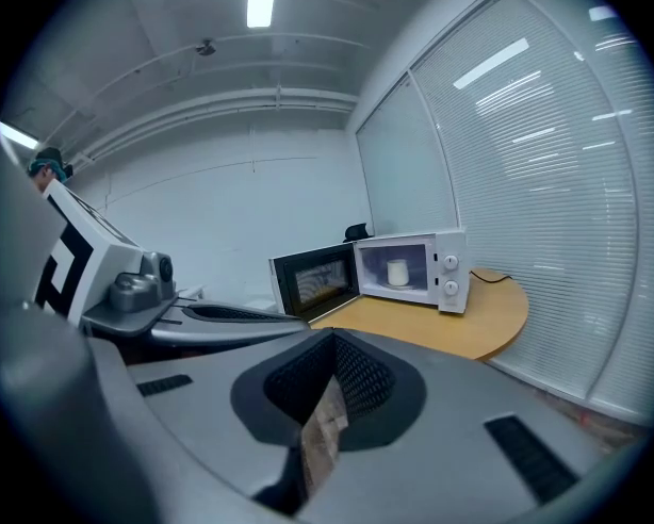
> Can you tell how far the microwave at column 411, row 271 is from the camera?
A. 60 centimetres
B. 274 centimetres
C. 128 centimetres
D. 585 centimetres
A
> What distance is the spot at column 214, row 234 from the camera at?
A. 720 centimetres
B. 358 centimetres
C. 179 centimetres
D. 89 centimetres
C
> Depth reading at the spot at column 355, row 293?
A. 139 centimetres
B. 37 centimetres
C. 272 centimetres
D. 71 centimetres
D
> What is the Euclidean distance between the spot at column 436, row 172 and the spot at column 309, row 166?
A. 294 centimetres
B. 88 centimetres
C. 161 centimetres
C
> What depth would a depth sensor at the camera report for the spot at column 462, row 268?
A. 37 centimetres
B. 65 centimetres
A
